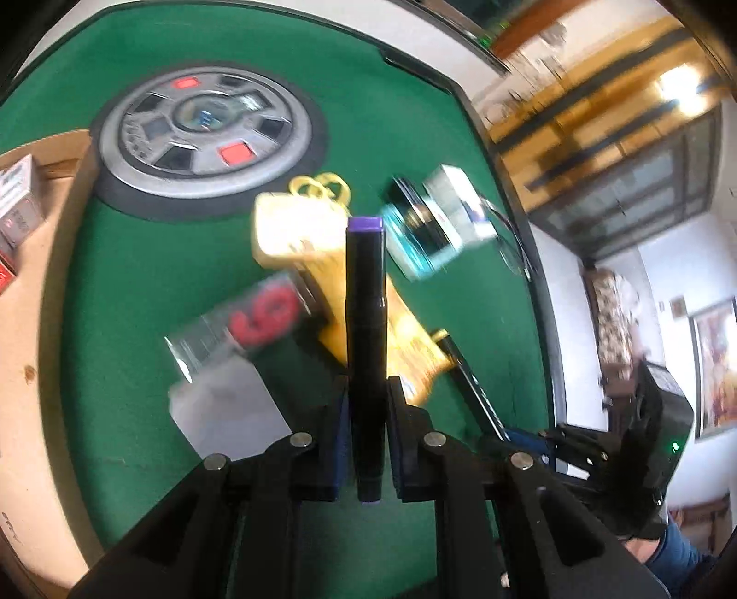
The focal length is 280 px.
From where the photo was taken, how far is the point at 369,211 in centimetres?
20.8

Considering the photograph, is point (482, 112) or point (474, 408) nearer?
point (474, 408)

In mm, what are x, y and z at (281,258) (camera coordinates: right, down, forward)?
(-46, -29, 146)

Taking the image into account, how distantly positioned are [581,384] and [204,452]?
2.65m

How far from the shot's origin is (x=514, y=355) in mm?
260

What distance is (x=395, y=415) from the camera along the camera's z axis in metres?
0.09

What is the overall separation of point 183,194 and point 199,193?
0.01 m

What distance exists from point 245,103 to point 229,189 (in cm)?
10.3

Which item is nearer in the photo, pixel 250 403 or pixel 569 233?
pixel 250 403

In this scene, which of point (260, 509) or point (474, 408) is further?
point (474, 408)

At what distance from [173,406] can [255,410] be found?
36 millimetres

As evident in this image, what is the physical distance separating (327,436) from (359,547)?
120mm

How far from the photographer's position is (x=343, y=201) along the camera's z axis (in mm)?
193

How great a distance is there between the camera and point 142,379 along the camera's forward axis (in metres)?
0.10

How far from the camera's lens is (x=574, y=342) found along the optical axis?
1.93m

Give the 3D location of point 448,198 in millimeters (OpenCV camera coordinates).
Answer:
(74, -103, 236)

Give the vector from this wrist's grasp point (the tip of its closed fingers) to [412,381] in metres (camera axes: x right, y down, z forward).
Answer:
(0.026, 0.005, 0.025)

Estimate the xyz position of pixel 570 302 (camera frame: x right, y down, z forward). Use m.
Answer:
(1.845, -0.089, 2.088)

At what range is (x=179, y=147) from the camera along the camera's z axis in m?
0.14

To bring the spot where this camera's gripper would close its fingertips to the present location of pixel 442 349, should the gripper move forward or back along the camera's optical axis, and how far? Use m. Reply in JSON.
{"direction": "forward", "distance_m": 0.063}

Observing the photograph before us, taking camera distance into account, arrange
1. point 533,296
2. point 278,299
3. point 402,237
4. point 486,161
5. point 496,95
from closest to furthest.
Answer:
point 278,299 < point 402,237 < point 533,296 < point 486,161 < point 496,95

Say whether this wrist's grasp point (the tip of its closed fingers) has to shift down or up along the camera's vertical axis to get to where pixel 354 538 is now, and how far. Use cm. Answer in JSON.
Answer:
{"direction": "down", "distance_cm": 10.1}

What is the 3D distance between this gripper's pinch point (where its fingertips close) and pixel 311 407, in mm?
37

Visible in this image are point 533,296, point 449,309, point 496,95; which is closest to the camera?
point 449,309

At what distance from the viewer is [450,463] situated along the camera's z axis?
64mm

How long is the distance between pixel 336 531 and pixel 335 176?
0.24 m

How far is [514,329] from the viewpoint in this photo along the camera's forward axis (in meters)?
0.27
